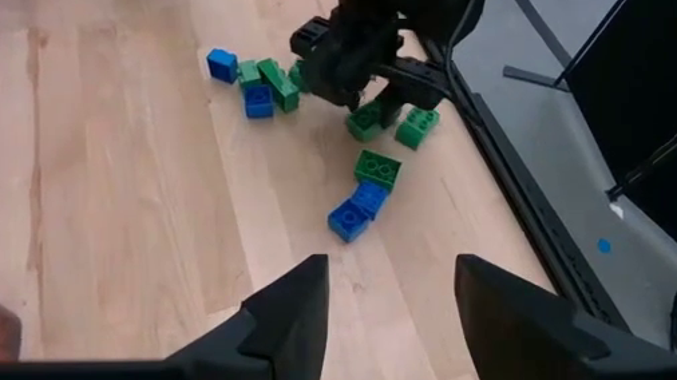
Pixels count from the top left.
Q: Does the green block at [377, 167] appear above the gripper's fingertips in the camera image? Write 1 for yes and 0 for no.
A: 1
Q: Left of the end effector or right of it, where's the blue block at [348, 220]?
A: Left
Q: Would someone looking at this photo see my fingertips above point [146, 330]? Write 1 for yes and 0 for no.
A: 1
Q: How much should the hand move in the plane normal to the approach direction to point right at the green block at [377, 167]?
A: Right by 0.5 inches; down by 3.3 inches
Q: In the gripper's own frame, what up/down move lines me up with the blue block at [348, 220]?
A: Down by 4.9 inches
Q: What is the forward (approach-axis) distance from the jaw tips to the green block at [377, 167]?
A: 14.5 inches
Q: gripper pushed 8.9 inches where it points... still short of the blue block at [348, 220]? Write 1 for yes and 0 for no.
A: 1
